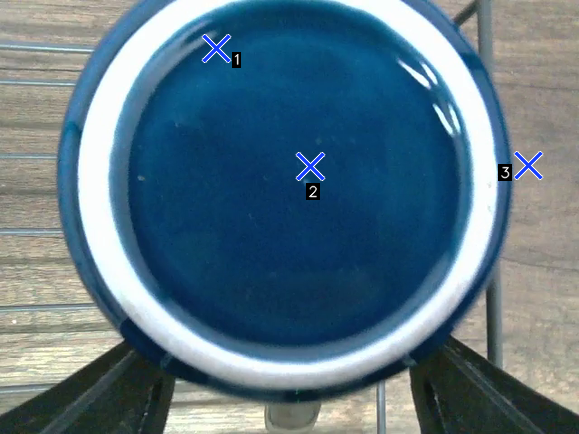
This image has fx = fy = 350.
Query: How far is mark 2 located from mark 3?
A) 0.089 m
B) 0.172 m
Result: B) 0.172 m
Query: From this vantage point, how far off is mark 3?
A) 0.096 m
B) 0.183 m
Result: B) 0.183 m
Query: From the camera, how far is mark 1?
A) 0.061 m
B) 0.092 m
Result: A) 0.061 m
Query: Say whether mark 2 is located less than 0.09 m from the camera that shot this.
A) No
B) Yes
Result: B) Yes
